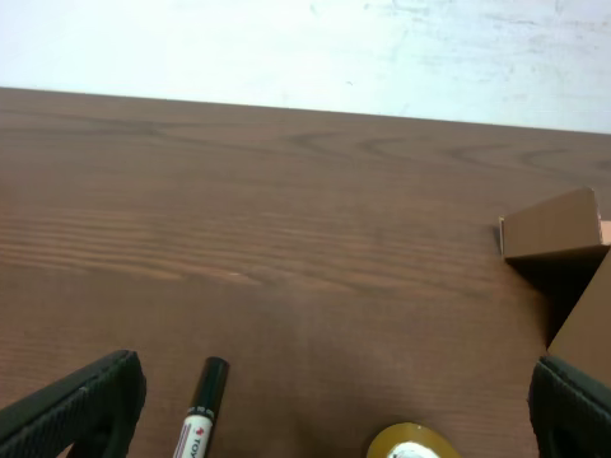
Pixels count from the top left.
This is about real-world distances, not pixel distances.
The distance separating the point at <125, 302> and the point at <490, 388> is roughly 10.3 in.
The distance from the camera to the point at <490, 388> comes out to 10.2 in.
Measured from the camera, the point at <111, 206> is 15.8 in away.
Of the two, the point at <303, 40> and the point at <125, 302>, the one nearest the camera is the point at <125, 302>.
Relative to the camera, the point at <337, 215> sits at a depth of 15.8 in.
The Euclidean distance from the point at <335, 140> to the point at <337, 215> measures 6.1 in.
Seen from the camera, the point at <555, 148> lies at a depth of 20.8 in.
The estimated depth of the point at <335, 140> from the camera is 20.5 in.
